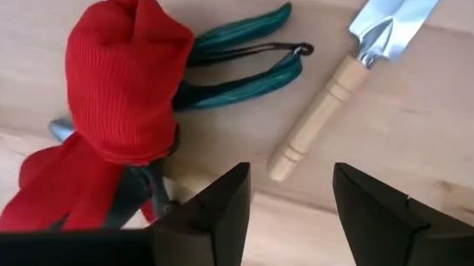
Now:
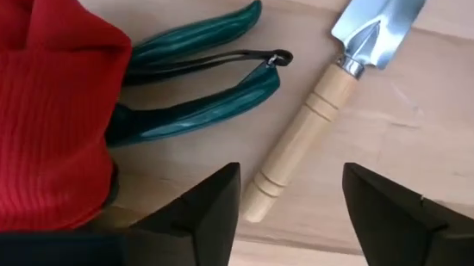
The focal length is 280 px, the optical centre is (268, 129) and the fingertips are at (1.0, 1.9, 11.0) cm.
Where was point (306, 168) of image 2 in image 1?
[323, 140]
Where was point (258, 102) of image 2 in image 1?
[284, 84]
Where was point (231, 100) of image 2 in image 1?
[262, 81]
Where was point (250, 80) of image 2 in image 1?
[279, 66]
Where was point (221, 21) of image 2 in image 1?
[260, 19]
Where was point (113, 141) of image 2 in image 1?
[178, 108]
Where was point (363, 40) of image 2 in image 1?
[376, 36]
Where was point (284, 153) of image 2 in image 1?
[305, 127]
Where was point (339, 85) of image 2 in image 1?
[352, 73]
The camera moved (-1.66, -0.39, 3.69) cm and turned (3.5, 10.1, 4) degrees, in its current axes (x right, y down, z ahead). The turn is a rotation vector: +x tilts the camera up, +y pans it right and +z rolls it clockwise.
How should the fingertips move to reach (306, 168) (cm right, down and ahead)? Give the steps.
In image 1: (323, 140)
Lens distortion: small
Without the rotation = (323, 140) rotated by (-3.5, -10.1, -4) degrees = (274, 155)
Parallax in x = 274 - 306 = -32 px
Pixels from centre = 274 - 268 = 6 px
Depth = (focal length * move right - pixels from centre * move ahead) / parallax = (280 * (-1.66) - 6 * 3.69) / (-32) = (-464.8 - 22.14) / (-32) = -486.94 / (-32) = 15.2 cm
Right of the camera = (x - centre x) * depth / focal length = (306 - 268) * 15.2 / 280 = 2.1 cm
Down from the camera = (y - centre y) * depth / focal length = (168 - 129) * 15.2 / 280 = 2.1 cm
From the fingertips = (right, down, depth) - fingertips = (2.1, 2.1, 15.2) - (1.0, 1.9, 11.0) = (1.1, 0.2, 4.2) cm
Is that point where the fingertips would close? no
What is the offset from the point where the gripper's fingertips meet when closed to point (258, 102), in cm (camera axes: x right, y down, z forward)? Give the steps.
In image 1: (284, 84)
Lens distortion: small
Without the rotation = (284, 84) rotated by (-3.5, -10.1, -4) degrees = (232, 102)
Parallax in x = 232 - 258 = -26 px
Pixels from centre = 232 - 268 = -36 px
Depth = (focal length * move right - pixels from centre * move ahead) / parallax = (280 * (-1.66) - (-36) * 3.69) / (-26) = (-464.8 - (-132.84)) / (-26) = -331.96 / (-26) = 12.8 cm
Right of the camera = (x - centre x) * depth / focal length = (258 - 268) * 12.8 / 280 = -0.5 cm
Down from the camera = (y - centre y) * depth / focal length = (102 - 129) * 12.8 / 280 = -1.2 cm
From the fingertips = (right, down, depth) - fingertips = (-0.5, -1.2, 12.8) - (1.0, 1.9, 11.0) = (-1.5, -3.1, 1.8) cm
Is that point where the fingertips would close? no
